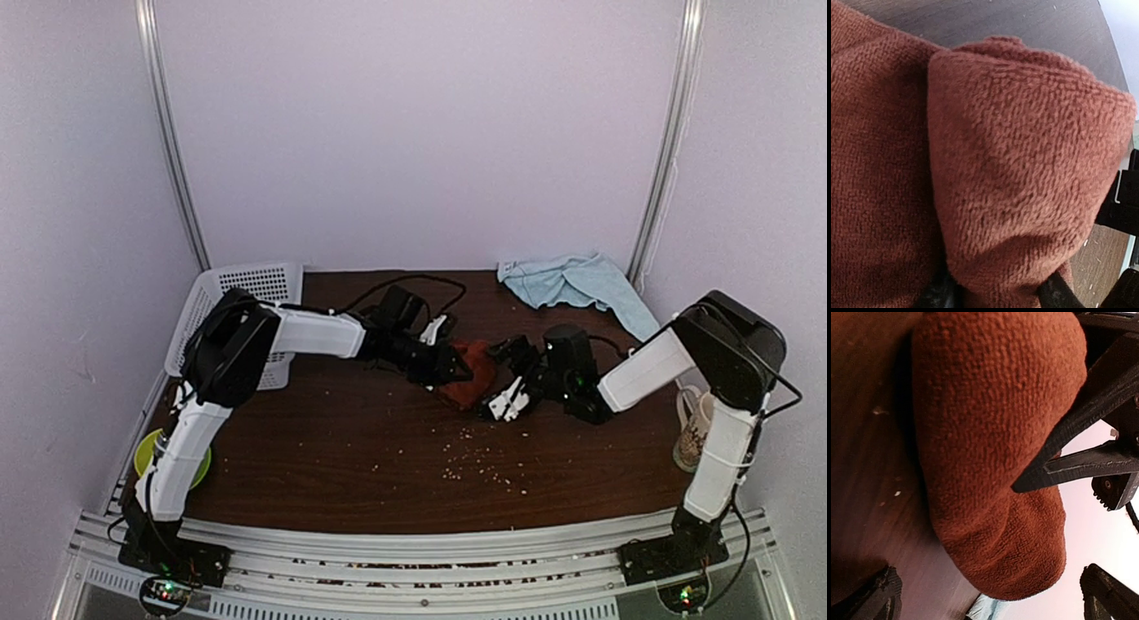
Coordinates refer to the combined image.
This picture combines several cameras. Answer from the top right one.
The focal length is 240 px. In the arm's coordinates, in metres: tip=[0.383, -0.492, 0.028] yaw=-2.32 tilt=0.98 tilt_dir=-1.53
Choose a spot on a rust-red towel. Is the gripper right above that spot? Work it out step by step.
Rust-red towel: pixel (849, 149)
Where the gripper would land: (968, 259)
Gap right in the image ~ -0.056 m
Gap up in the image ~ 0.045 m
Image right, in the arm's axes = (cos(yaw), sin(yaw)) = (cos(-2.32), sin(-2.32)) = (-0.681, -0.732)
Image up, in the arm's axes = (-sin(yaw), cos(yaw)) = (0.732, -0.681)
Move = gap right * image right + gap up * image up = -0.056 * (-0.681, -0.732) + 0.045 * (0.732, -0.681) = (0.071, 0.010) m
Goal = tip + move = (0.383, -0.492) + (0.071, 0.010) = (0.454, -0.482) m
Distance to move = sqrt(0.071**2 + 0.010**2) = 0.072 m
Lined up (within 0.02 m)? 0.072 >= 0.02, so no
